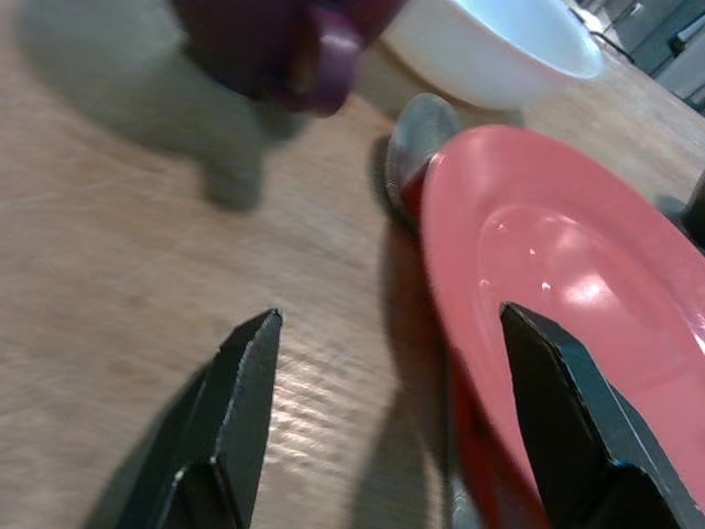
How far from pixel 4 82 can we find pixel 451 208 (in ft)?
0.414

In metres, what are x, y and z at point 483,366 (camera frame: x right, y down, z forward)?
(0.031, 0.026, 0.114)

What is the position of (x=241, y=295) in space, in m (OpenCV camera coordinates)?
(-0.029, 0.008, 0.112)

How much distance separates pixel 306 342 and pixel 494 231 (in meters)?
0.089

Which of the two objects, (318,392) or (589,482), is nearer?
(589,482)

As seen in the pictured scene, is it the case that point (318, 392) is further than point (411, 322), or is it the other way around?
point (411, 322)

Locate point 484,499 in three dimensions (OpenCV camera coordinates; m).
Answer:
(0.030, 0.058, 0.109)

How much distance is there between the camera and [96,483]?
7.7 centimetres

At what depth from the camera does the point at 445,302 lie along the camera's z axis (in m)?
0.119

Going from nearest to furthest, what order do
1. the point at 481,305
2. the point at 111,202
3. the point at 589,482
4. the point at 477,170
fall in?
the point at 589,482, the point at 111,202, the point at 481,305, the point at 477,170

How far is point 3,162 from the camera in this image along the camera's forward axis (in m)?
0.101

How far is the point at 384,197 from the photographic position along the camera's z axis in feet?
0.517

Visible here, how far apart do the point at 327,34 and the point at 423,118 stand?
0.090m

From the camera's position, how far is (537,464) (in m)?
0.081

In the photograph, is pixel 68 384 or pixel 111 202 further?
pixel 111 202

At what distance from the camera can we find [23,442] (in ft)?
0.252

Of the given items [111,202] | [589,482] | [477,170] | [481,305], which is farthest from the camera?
[477,170]

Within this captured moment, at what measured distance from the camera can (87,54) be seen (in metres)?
0.128

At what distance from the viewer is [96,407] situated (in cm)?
8.3

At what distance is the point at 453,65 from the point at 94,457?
19.6cm

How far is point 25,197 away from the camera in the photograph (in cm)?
9.9

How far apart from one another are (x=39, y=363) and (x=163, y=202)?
0.048 metres
